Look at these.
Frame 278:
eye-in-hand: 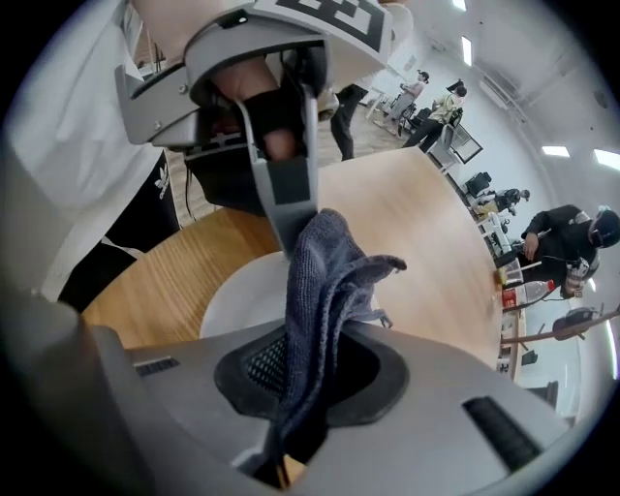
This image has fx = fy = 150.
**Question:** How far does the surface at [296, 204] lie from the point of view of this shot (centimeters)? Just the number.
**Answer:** 7.7

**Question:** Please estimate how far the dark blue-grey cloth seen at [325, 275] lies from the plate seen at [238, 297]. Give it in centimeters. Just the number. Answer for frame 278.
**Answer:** 6.8

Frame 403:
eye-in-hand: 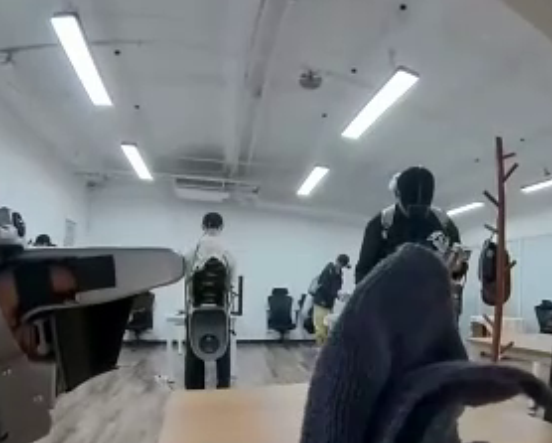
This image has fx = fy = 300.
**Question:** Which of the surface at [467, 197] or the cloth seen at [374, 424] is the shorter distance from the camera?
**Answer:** cloth seen at [374, 424]

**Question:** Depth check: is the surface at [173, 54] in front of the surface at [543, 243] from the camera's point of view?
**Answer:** Yep.

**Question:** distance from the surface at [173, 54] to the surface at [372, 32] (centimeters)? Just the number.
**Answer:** 200.5

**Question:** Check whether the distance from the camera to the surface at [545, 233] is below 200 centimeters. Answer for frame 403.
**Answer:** Nope.

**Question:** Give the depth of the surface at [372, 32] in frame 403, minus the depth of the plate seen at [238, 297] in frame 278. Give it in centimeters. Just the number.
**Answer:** 278.1

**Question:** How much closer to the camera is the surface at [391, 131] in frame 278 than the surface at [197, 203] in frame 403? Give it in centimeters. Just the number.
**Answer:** 286.2

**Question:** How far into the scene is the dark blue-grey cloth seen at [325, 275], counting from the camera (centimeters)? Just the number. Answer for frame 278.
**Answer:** 8.6

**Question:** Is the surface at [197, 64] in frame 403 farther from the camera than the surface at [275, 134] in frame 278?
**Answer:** Yep.

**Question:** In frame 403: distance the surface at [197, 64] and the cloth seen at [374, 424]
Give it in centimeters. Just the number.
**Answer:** 389.1

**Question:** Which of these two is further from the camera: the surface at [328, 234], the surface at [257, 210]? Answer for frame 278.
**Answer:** surface at [257, 210]

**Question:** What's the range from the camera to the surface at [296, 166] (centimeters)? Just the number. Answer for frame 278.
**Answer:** 6.4

